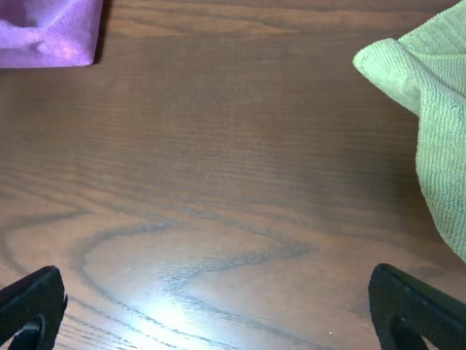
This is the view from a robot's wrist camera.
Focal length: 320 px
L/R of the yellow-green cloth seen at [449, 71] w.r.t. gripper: right
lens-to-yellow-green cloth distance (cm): 22.1
